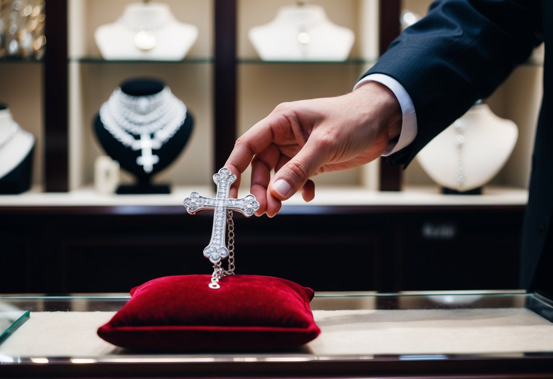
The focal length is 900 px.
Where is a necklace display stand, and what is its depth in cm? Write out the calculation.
Position in the image: (145, 135)
Opposite edges: (142, 78), (143, 192)
Apparent span = sqrt((143 - 142)**2 + (192 - 78)**2) = 114 px
Actual span ~ 22.1 cm
Distance from the camera = focal length * actual span / apparent span = 900 * 22.1 / 114 = 174.5 cm
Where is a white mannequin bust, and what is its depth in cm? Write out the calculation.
Position in the image: (469, 150)
Opposite edges: (430, 176), (514, 122)
Apparent span = sqrt((514 - 430)**2 + (176 - 122)**2) = 100 px
Actual span ~ 19.3 cm
Distance from the camera = focal length * actual span / apparent span = 900 * 19.3 / 100 = 173.7 cm
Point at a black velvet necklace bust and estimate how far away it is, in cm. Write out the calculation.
Position in the image: (132, 155)
Opposite edges: (142, 192), (143, 78)
Apparent span = sqrt((143 - 142)**2 + (192 - 78)**2) = 114 px
Actual span ~ 22.1 cm
Distance from the camera = focal length * actual span / apparent span = 900 * 22.1 / 114 = 174.5 cm
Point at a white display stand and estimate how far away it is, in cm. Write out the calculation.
Position in the image: (301, 36)
Opposite edges: (248, 35), (354, 38)
Apparent span = sqrt((354 - 248)**2 + (38 - 35)**2) = 106 px
Actual span ~ 21.3 cm
Distance from the camera = focal length * actual span / apparent span = 900 * 21.3 / 106 = 180.8 cm
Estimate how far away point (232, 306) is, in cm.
98.7
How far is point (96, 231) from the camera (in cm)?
167.8
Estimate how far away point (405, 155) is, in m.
1.20
